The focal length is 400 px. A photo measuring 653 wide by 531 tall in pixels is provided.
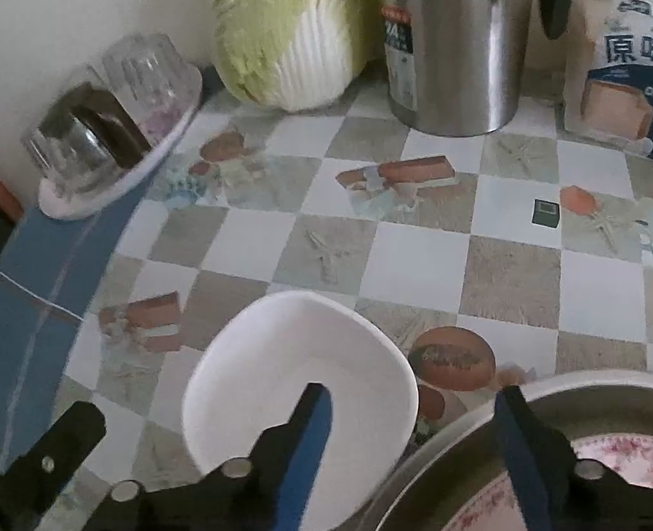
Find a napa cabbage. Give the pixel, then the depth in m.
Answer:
(286, 21), 0.273 m

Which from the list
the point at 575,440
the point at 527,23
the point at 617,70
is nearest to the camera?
the point at 575,440

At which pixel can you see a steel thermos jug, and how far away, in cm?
(454, 2), 23.0 cm

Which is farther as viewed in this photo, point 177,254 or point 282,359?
point 177,254

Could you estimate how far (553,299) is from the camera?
0.23 meters

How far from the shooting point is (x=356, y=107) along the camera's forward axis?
37.7 cm

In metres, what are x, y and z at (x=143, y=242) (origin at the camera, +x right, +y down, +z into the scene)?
(-0.176, -0.023, 0.348)

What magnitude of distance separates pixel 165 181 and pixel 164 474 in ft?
0.91

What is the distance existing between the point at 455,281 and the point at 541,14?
7.59 inches

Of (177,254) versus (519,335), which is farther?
(177,254)

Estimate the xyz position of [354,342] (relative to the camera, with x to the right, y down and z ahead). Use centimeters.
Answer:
(1.3, 3.8, 19.5)

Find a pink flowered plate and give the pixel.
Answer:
(647, 466)

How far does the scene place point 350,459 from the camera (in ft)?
0.70

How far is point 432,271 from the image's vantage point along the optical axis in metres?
0.26

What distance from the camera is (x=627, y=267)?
223 mm

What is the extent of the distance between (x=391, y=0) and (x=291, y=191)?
17.6 centimetres

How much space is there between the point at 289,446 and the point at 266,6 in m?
0.30

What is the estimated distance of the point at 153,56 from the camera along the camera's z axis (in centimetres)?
40.0

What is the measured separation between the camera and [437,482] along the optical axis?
142 millimetres

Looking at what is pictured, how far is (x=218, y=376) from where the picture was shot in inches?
8.00
